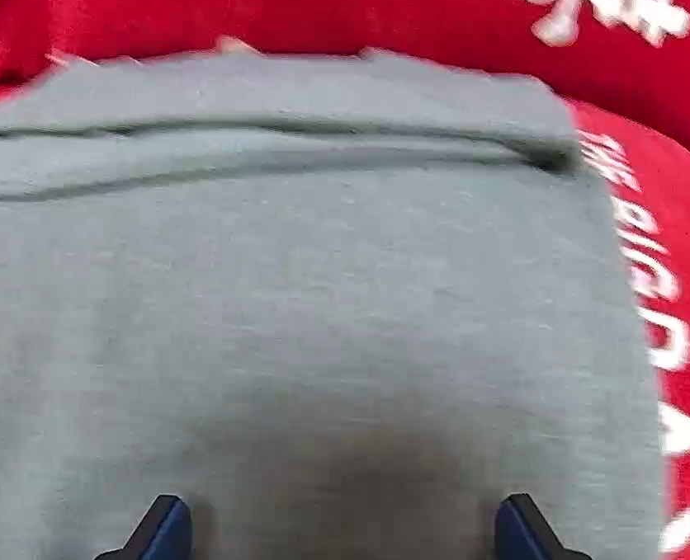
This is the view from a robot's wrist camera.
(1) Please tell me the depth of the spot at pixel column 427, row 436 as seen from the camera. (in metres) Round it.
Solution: Maybe 0.13 m.
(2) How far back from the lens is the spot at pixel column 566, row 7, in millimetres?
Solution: Close to 376 mm.
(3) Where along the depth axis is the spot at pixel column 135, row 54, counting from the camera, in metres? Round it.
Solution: Roughly 0.50 m from the viewpoint.
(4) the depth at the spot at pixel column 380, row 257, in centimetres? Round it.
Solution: Maybe 18 cm.
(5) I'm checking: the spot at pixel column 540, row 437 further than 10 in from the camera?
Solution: No
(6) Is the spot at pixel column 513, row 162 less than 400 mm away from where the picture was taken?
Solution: Yes
